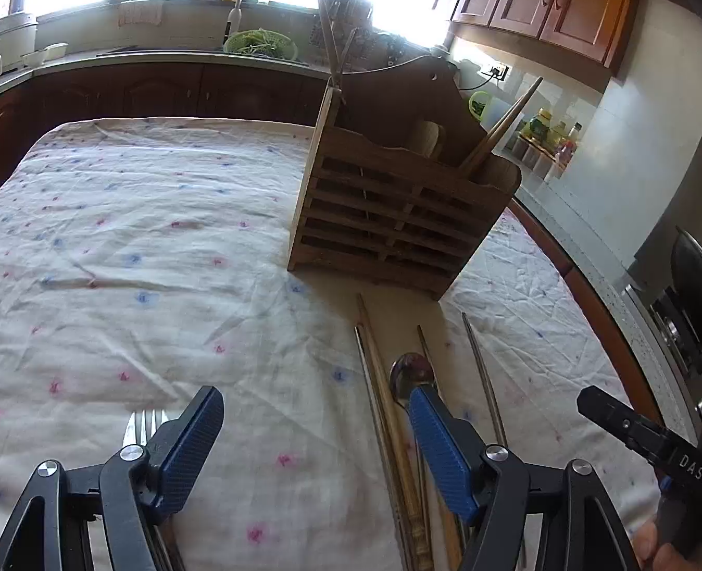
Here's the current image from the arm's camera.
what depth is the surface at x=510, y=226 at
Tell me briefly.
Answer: About 501 millimetres from the camera.
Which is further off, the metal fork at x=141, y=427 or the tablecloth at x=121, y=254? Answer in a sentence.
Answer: The tablecloth is more distant.
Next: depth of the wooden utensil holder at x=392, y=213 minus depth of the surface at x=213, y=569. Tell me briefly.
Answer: By about 128 millimetres.
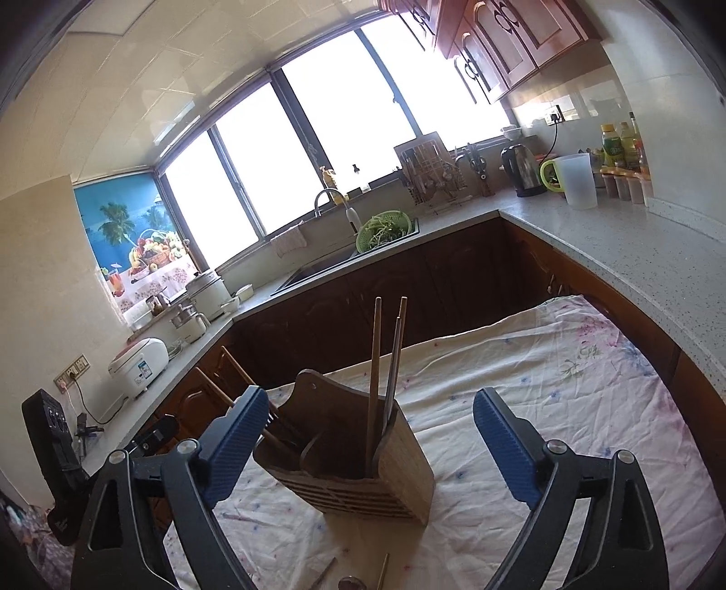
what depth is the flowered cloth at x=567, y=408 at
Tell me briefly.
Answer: About 257 millimetres from the camera.
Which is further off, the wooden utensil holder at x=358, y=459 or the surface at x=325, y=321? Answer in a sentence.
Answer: The surface at x=325, y=321 is more distant.
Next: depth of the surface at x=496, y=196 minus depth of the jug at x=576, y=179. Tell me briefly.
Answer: By about 590 millimetres.
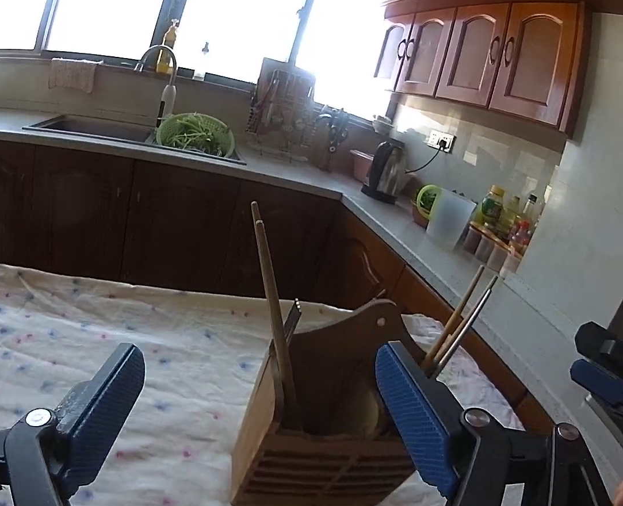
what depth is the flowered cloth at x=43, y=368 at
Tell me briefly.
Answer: About 266 millimetres from the camera.
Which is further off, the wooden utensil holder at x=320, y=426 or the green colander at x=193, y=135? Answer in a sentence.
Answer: The green colander is more distant.
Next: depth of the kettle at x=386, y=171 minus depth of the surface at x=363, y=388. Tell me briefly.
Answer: By about 1083 millimetres.
